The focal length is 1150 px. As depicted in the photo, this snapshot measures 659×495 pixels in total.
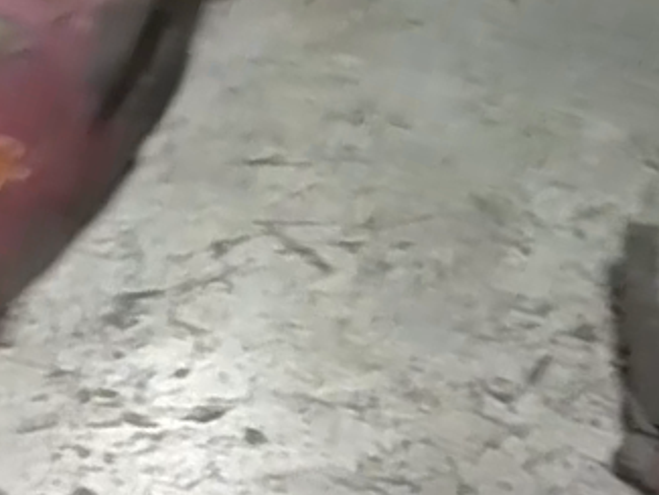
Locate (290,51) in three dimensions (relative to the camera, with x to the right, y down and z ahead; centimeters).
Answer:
(-1.6, -8.3, 48.9)

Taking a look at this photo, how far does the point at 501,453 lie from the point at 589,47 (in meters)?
0.18

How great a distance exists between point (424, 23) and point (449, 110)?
4.0 cm

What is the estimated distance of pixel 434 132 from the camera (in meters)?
0.49

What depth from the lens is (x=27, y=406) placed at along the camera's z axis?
0.45 meters

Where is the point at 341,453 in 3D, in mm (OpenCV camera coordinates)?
(5, 81, 457)

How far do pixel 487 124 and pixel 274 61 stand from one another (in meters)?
0.09

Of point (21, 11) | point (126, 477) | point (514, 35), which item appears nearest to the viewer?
point (21, 11)

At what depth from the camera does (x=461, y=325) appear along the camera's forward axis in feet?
1.55

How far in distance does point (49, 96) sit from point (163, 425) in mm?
144

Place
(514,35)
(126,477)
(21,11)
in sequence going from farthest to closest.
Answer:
(514,35), (126,477), (21,11)

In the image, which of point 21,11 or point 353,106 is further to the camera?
point 353,106

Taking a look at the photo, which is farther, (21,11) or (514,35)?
(514,35)

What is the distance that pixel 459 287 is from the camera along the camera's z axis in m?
0.47

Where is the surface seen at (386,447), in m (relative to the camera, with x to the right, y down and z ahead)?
(0.022, 0.079, 0.457)

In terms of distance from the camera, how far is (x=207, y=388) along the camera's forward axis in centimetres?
46.0

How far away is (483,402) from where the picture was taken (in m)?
0.47

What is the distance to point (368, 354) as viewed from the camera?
466 millimetres

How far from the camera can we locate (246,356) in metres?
0.46

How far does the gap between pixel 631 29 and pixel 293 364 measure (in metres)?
0.21

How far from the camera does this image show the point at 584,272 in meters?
0.48

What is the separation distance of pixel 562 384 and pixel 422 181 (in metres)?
0.10

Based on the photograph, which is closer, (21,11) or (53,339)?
(21,11)
